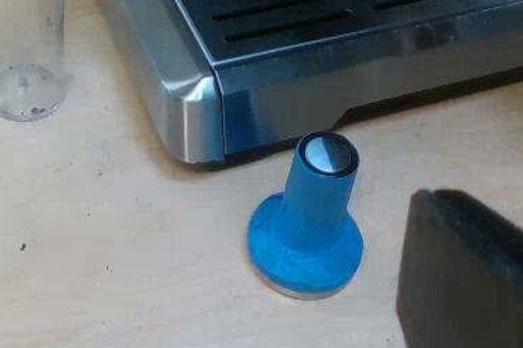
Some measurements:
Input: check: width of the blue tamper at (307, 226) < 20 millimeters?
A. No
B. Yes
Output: A. No
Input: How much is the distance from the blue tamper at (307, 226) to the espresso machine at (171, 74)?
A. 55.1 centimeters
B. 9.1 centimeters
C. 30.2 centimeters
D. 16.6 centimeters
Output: B. 9.1 centimeters
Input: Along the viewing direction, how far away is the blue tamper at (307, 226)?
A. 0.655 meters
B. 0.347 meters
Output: B. 0.347 meters
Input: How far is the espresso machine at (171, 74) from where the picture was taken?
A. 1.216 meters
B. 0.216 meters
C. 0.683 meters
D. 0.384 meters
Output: D. 0.384 meters
